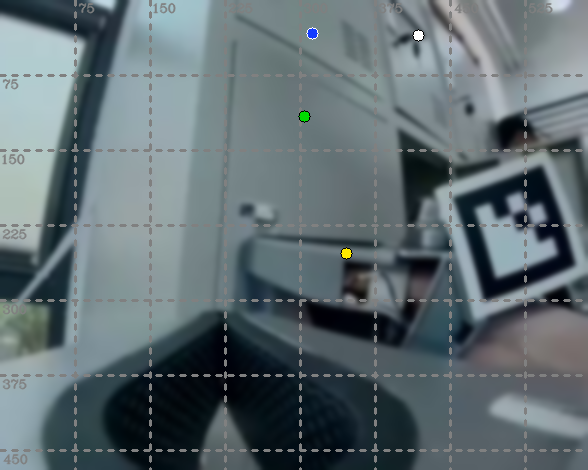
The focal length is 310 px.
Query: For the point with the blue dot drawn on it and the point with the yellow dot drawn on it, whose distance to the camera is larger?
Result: point with the blue dot drawn on it
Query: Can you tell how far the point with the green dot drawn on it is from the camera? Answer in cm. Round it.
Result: 30
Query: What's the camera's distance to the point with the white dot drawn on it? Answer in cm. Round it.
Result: 59
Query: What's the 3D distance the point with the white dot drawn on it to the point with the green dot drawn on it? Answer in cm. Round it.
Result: 51
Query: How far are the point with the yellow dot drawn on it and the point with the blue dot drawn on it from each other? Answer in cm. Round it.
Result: 29
